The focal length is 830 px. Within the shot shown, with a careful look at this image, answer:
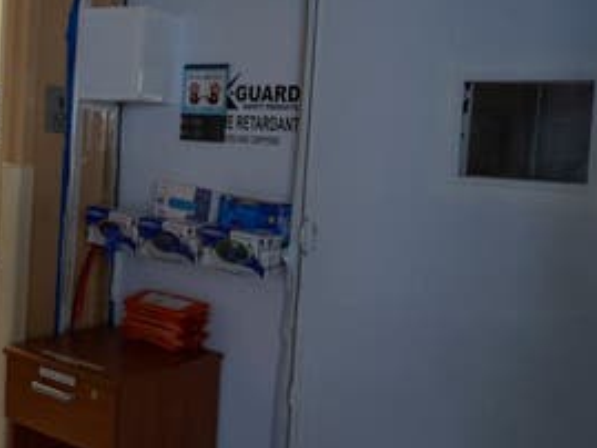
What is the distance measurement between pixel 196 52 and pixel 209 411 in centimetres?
119

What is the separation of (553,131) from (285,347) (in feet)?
3.21

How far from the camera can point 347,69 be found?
2.43 metres

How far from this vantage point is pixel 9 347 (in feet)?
8.27

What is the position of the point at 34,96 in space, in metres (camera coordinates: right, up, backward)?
(-0.88, 0.43, -2.65)

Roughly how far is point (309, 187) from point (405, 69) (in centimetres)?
44

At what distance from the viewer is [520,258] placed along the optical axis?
2213mm

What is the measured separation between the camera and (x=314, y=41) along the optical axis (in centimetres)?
248

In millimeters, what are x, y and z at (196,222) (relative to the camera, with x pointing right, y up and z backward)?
(-334, 4, -2636)

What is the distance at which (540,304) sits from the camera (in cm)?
219

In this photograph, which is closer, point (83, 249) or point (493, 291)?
point (493, 291)

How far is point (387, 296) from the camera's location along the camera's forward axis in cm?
240

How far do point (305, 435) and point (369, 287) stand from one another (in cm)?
51

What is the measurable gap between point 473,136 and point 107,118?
1300 mm

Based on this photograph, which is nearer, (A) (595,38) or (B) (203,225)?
(A) (595,38)

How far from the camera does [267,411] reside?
104 inches

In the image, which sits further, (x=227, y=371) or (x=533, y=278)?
(x=227, y=371)

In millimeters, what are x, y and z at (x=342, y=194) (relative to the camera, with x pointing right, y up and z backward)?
(117, 87, -2455)

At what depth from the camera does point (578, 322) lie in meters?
2.15

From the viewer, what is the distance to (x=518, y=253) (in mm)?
2216

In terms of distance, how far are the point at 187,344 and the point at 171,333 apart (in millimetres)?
66
